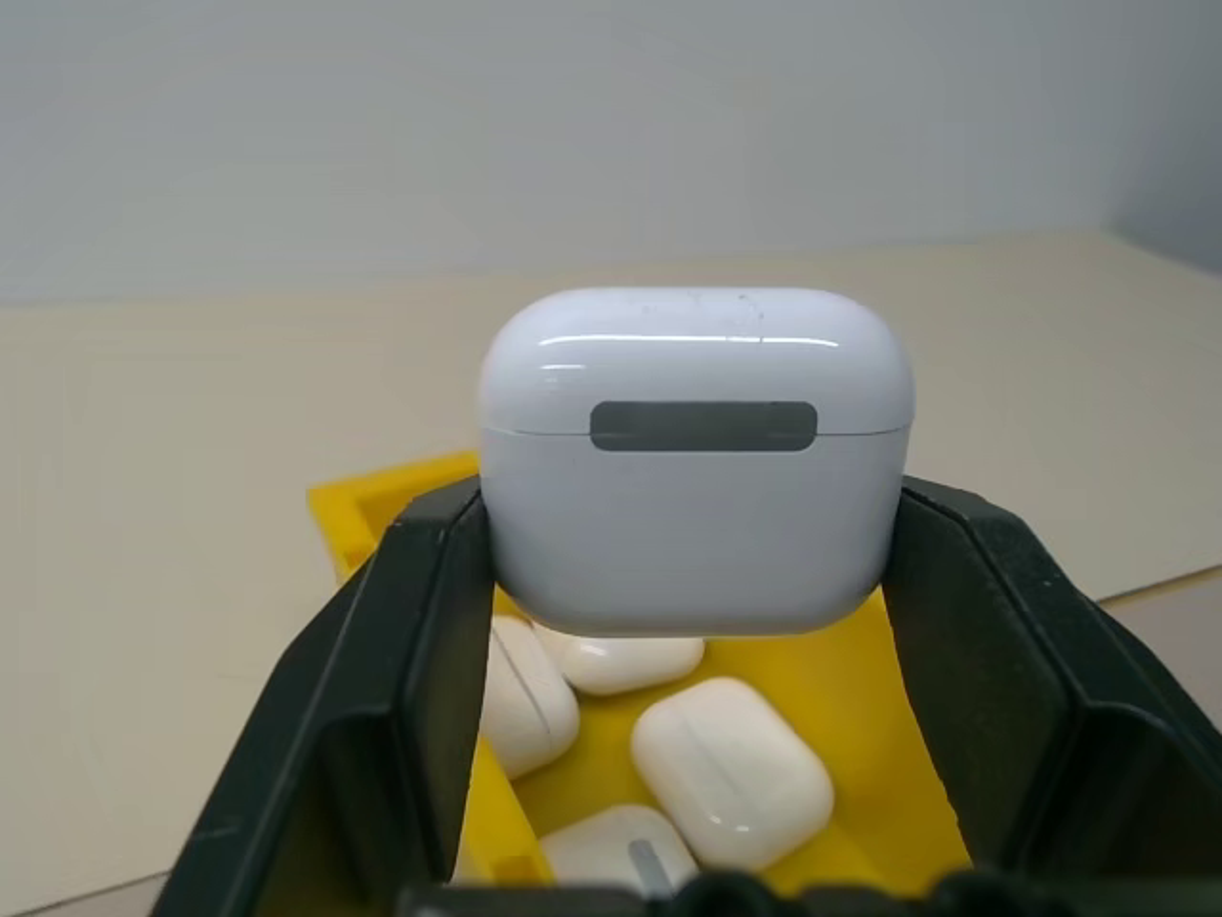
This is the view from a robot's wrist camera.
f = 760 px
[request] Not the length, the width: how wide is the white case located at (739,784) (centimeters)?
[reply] 4.2
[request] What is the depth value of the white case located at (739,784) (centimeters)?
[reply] 19.7
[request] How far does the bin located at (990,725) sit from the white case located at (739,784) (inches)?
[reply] 5.6
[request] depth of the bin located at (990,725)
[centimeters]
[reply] 6.8
